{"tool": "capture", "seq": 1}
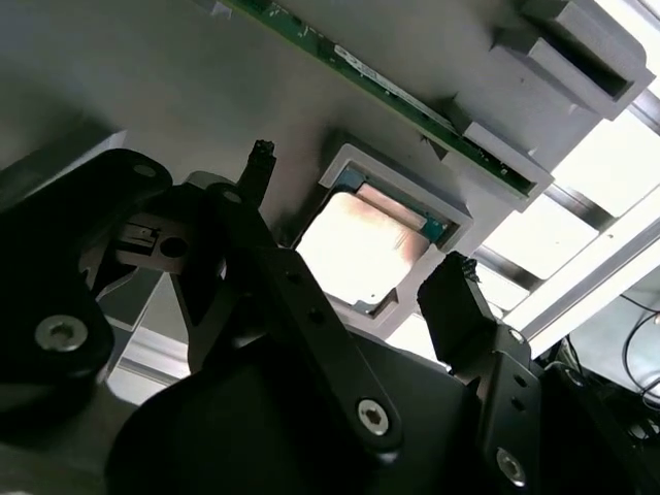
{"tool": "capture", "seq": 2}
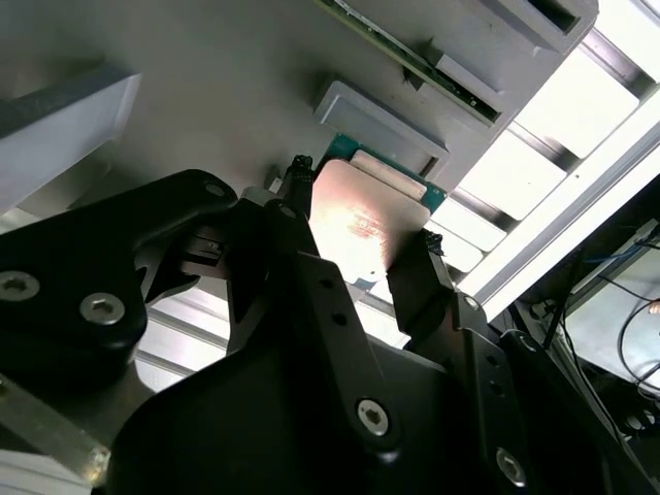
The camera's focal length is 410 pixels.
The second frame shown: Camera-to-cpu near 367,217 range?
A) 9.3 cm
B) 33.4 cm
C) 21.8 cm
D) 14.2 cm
D)
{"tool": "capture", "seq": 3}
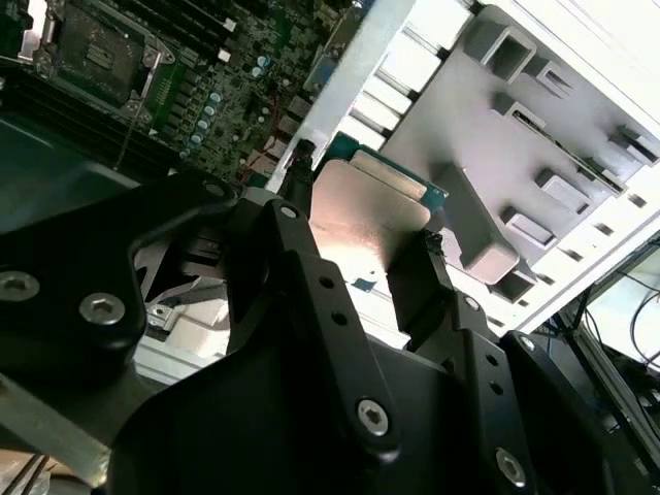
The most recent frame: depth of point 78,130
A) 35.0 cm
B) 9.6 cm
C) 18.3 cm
A)
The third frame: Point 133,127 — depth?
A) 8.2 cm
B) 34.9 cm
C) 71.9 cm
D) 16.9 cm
B)
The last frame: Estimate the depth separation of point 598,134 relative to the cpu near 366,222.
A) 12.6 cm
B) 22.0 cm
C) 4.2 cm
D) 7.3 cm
B)
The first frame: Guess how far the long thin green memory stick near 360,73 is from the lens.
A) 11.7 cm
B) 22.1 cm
A)
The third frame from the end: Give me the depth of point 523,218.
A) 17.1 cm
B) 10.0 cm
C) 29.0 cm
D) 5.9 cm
A)
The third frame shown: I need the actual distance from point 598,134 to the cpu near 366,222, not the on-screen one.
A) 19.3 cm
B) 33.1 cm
B)
